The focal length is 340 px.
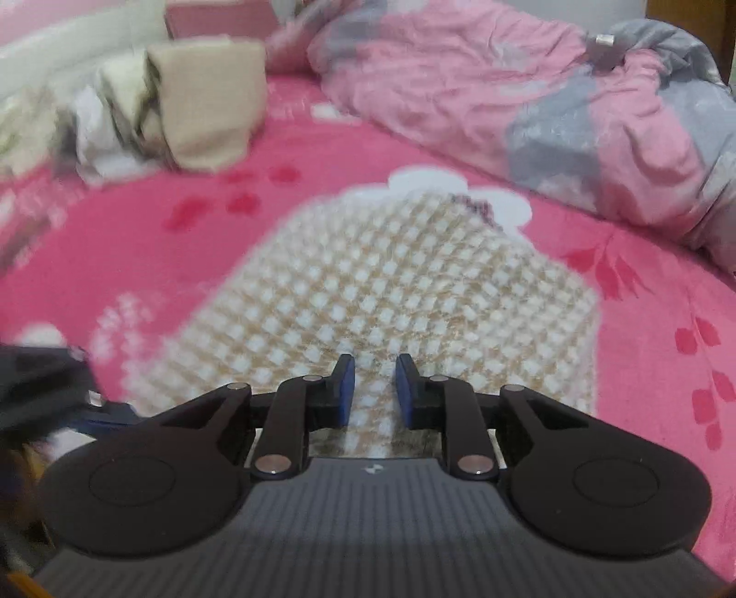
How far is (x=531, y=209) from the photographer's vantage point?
0.429m

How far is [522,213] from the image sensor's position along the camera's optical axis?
16.43 inches

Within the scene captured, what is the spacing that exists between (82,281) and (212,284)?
0.170 metres

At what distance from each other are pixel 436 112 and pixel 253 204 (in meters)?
0.347

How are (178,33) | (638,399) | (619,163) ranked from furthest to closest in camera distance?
1. (178,33)
2. (619,163)
3. (638,399)

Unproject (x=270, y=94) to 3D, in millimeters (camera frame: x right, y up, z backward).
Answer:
(-293, 530, -823)

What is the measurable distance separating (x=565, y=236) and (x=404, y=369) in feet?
1.218

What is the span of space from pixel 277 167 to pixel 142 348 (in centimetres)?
34.4

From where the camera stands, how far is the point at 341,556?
0.037 m

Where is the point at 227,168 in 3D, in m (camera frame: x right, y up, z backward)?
(-0.230, 0.178, -0.476)

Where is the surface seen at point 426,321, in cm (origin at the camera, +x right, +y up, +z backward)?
(2.2, -1.6, -14.7)

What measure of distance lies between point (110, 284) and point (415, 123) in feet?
1.719

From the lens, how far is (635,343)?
263 mm

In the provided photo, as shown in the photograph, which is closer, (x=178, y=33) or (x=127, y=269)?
(x=127, y=269)

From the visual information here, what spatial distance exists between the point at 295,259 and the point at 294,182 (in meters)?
0.308

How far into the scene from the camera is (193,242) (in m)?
0.333

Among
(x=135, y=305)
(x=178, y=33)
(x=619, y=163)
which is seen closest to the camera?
(x=135, y=305)

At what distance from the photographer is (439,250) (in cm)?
17.1

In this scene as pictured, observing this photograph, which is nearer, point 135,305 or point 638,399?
point 638,399

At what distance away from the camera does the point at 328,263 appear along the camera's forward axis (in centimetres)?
17.0

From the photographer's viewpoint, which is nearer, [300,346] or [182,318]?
[300,346]

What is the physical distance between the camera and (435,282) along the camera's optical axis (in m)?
0.159

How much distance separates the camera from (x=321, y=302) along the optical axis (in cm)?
15.4
